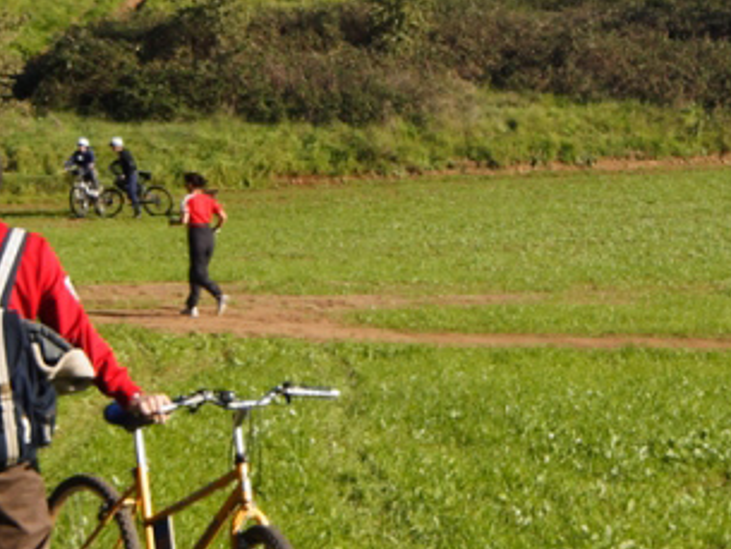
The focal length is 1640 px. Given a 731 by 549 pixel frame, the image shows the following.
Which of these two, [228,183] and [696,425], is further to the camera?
[228,183]

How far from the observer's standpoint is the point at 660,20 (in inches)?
2020

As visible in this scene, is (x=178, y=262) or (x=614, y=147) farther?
(x=614, y=147)

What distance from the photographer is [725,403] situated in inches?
554

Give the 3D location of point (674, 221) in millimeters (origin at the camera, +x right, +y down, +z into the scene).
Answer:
(6206, -1077, 32466)

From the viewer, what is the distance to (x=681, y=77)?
47112 millimetres

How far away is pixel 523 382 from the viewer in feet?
50.7

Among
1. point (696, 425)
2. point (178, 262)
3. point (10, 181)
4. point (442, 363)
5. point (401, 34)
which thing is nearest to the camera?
point (696, 425)

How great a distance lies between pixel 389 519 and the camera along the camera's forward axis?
996 cm

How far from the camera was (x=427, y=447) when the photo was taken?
12.3 metres

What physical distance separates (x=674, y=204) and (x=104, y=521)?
29671 millimetres

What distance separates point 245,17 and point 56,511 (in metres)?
43.4

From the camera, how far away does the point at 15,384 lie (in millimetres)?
5813

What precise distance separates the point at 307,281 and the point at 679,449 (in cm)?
1339

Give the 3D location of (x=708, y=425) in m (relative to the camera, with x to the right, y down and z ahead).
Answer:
(2.75, 1.21, 12.89)

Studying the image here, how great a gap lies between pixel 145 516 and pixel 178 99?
3997 centimetres

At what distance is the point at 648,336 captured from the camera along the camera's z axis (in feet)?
64.5

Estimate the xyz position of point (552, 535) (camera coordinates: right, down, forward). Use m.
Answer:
(1.08, 1.51, 9.35)

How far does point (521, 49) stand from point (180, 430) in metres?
38.1

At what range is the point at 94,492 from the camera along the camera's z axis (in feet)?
22.9

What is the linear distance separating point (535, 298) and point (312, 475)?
493 inches

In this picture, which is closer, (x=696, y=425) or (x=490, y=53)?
(x=696, y=425)

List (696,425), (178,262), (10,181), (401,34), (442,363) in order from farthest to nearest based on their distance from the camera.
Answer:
1. (401,34)
2. (10,181)
3. (178,262)
4. (442,363)
5. (696,425)
